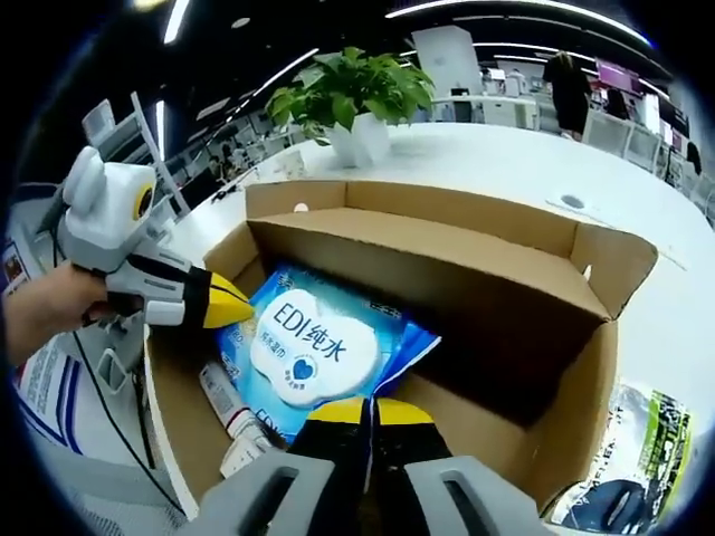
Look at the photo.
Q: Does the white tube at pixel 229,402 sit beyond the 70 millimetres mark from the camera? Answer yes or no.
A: Yes.
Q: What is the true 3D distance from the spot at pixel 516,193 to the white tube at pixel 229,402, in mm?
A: 420 millimetres.
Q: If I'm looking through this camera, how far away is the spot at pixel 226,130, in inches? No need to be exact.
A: 163 inches.
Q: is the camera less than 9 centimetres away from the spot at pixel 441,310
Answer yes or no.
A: No.
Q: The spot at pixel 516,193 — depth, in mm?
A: 283 millimetres.
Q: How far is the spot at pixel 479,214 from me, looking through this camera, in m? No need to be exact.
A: 0.21 metres.
